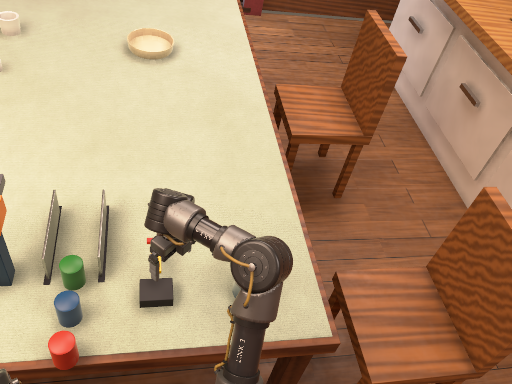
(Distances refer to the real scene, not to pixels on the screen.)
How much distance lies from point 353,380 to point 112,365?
1241 mm

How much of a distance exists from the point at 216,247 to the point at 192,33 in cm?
170.6

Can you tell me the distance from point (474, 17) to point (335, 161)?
115.6cm

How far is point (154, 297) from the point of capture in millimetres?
1281

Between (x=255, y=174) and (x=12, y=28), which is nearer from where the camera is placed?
(x=255, y=174)

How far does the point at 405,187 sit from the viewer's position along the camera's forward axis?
3009mm

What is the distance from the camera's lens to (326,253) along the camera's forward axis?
2.538 metres

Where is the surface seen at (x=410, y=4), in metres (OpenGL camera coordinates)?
(1.155, 1.401, -3.552)

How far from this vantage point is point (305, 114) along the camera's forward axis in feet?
8.261

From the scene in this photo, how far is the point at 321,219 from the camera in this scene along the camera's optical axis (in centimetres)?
270.1

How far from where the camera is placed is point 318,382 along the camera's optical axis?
204.3 centimetres

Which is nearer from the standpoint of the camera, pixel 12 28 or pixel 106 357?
pixel 106 357

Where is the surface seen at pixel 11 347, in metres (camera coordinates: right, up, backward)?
(-0.599, -0.381, -1.164)

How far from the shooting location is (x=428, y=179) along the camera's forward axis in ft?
10.172

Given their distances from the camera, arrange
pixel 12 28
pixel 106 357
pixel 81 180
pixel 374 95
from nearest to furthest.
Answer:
1. pixel 106 357
2. pixel 81 180
3. pixel 12 28
4. pixel 374 95

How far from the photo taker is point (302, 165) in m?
2.993

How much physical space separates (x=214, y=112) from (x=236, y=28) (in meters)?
0.732

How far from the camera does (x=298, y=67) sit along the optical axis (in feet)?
12.456

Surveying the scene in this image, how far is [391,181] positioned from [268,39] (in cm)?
175.6

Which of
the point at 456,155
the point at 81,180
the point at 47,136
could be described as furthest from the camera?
the point at 456,155

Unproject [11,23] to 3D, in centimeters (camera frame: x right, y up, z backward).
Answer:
(-104.7, 72.2, -203.5)

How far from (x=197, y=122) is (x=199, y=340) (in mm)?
914
